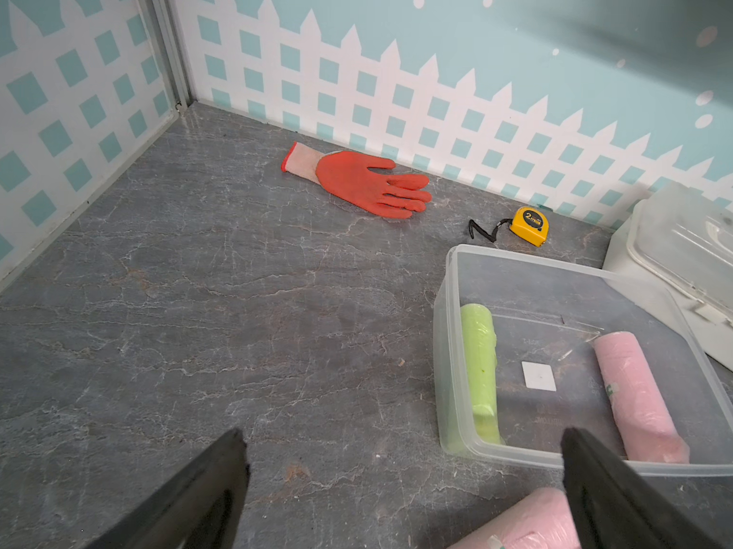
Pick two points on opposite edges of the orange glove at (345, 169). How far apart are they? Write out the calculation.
Physical size ≈ 22.5 cm
Edges: (293, 145), (425, 207)
Size in the image = √((425 - 293)² + (207 - 145)²) = 146 px
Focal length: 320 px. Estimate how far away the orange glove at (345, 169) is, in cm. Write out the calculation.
Distance = focal length · physical size / size in the image = 320 · 22.5 / 146 = 49.3 cm
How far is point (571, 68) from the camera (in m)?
0.464
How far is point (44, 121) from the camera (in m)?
0.357
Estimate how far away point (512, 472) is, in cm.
32.5
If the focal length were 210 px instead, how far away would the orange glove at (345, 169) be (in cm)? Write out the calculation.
Distance = focal length · physical size / size in the image = 210 · 22.5 / 146 = 32.4 cm
